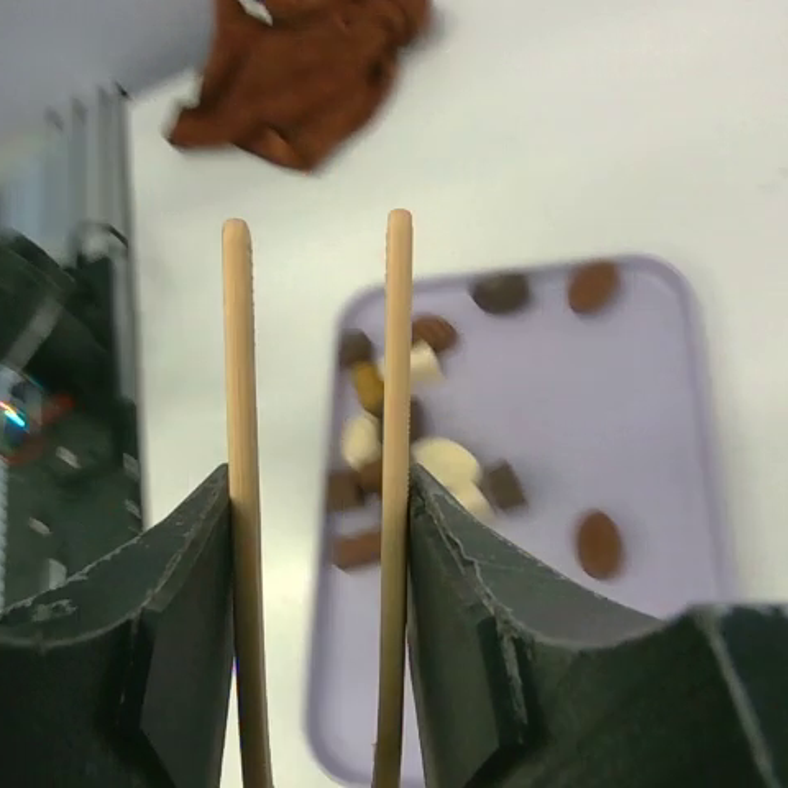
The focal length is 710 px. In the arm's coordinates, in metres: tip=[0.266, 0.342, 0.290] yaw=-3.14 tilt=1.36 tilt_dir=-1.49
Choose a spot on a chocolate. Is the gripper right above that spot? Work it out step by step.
Chocolate: at (448, 460)
Spot straight below the gripper: (320, 476)
Offset right in the image ≈ -0.013 m, after correcting for the viewing angle (in raw pixels, the point is right of the landing spot)
Offset up in the image ≈ 0.099 m
Image right, in the arm's axes = (cos(yaw), sin(yaw)) = (cos(-3.14), sin(-3.14)) = (-1.000, -0.002)
Image up, in the arm's axes = (-sin(yaw), cos(yaw)) = (0.002, -1.000)
Move = offset right * image right + offset up * image up = -0.013 * (-1.000, -0.002) + 0.099 * (0.002, -1.000) = (0.013, -0.099) m
Target = tip + move = (0.266, 0.342) + (0.013, -0.099) = (0.279, 0.243) m
Length of the move = sqrt(0.013^2 + (-0.099)^2) = 0.100 m
Lined up (within 0.02 m)? 0.100 >= 0.02, so no
